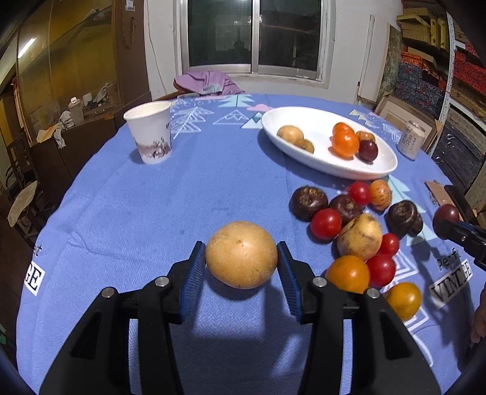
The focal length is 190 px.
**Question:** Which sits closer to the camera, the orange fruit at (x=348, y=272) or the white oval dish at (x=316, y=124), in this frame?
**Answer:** orange fruit

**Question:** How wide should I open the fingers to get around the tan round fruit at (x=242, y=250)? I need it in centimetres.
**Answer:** 4.4

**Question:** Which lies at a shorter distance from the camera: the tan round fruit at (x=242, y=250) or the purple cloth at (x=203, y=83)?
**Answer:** tan round fruit

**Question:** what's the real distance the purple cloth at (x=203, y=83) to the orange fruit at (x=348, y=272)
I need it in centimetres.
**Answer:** 115.1

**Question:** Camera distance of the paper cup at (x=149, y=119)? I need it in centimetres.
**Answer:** 21.1

